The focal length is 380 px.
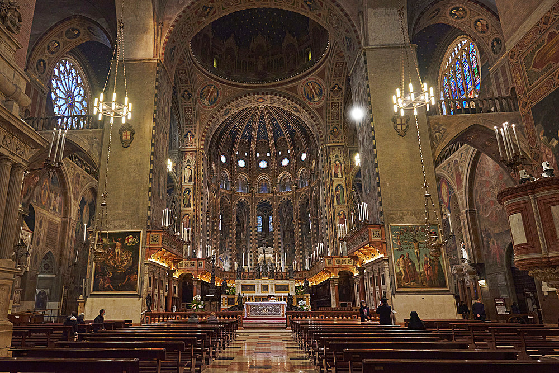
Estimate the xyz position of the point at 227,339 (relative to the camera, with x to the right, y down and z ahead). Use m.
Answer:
(-1.48, 4.33, 10.64)

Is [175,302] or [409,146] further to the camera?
[175,302]

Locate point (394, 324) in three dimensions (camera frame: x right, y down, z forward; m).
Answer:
(3.72, 4.43, 12.15)

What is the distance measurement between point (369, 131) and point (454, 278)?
43.7 ft

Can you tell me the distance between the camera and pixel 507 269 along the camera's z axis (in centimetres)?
1822

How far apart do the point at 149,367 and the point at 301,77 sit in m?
22.7

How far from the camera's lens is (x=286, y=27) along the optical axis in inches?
1073

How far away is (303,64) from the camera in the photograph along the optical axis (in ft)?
85.6

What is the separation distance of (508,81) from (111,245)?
17.6 metres

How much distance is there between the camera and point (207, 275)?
2316cm

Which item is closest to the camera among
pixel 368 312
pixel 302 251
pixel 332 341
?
pixel 332 341

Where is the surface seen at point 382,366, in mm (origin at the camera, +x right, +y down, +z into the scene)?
(766, 1336, 2797)

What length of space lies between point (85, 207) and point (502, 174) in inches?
953

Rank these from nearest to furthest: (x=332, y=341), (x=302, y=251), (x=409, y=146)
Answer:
(x=332, y=341), (x=409, y=146), (x=302, y=251)

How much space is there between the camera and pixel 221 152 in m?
33.2

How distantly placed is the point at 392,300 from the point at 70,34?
18.7m

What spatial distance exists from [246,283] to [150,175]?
35.0 feet

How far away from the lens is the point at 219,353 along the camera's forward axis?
8531 mm

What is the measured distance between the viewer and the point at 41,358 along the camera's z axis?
3.36 meters

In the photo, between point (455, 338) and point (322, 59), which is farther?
point (322, 59)

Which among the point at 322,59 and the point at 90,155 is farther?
the point at 322,59

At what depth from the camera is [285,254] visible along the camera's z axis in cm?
3734

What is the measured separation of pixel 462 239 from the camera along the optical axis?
2152 cm
